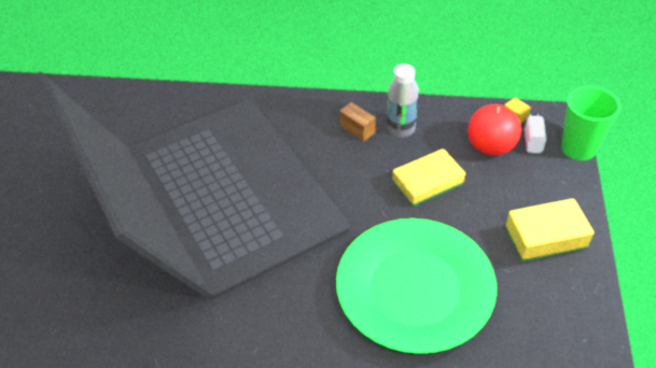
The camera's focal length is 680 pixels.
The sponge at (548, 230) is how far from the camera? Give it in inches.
36.7 inches.
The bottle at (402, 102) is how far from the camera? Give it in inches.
41.9 inches.
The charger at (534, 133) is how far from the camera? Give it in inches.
41.8 inches.
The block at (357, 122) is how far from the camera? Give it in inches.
43.3 inches.
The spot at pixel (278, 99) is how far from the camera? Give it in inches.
47.0 inches.
